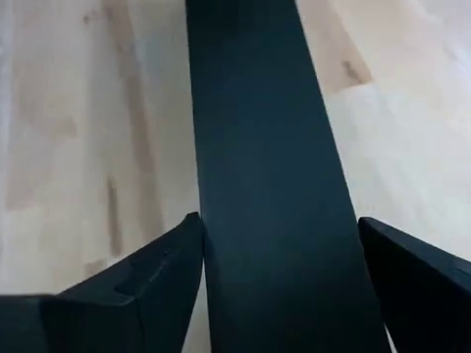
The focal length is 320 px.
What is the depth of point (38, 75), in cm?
19.9
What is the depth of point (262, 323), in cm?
8.5
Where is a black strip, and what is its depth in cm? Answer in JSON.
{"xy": [291, 300], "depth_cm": 8.7}
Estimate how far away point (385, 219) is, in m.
0.141
